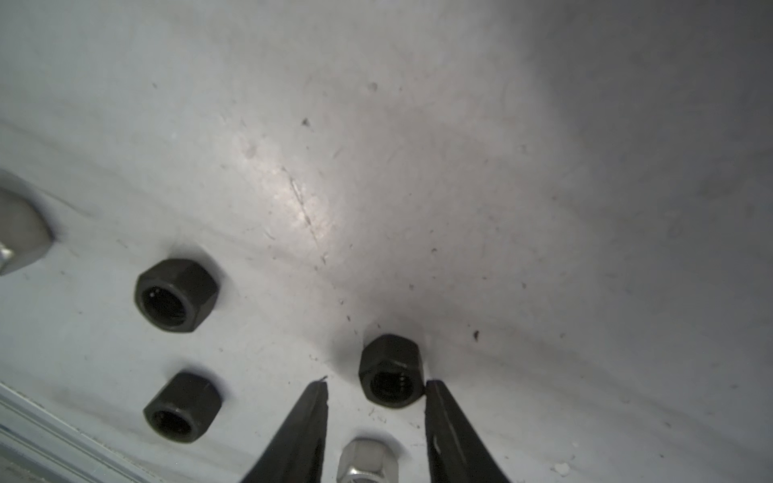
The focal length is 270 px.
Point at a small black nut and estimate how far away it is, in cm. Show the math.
Position in the image: (181, 411)
Edges: (163, 388), (207, 428)
Apparent size = sqrt((207 - 163)^2 + (428 - 388)^2) = 59 px
Real size ≈ 2.3 cm
Depth = focal length * real size / apparent size = 270 * 2.3 / 59 = 10.5 cm
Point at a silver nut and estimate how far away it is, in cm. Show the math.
Position in the image: (368, 461)
Edges: (339, 461), (397, 461)
Apparent size = 397 - 339 = 58 px
Real size ≈ 2.5 cm
Depth = focal length * real size / apparent size = 270 * 2.5 / 58 = 11.6 cm
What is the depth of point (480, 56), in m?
0.06
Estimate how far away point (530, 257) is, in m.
0.08
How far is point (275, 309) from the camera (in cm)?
9.4
